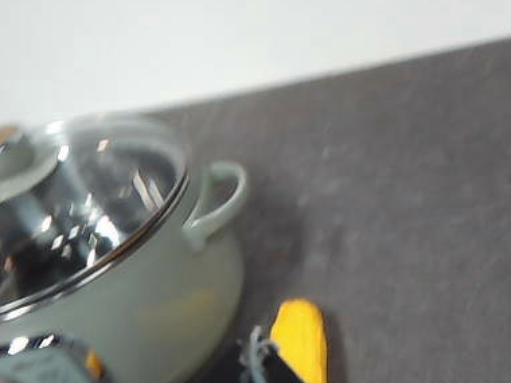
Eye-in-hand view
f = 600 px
If you faced the camera, which of your ears, left or right, would be farther from the lid?
[a] right
[b] left
-> b
Hit the pot at pixel column 62, row 284 sideways toward the farthest side edge of the frame. Which way is that, left or right?
[a] right
[b] left
-> a
